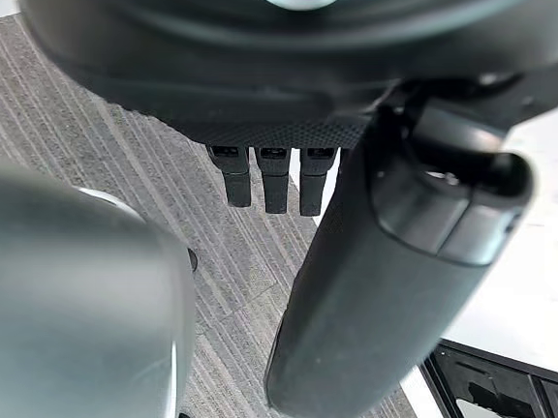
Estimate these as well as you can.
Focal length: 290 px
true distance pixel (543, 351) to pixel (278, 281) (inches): 18.3
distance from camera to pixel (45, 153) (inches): 21.6
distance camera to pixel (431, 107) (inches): 1.7
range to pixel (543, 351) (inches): 13.3
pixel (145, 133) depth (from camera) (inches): 23.9
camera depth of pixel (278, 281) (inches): 25.7
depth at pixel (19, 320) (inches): 3.1
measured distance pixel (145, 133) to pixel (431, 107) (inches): 25.5
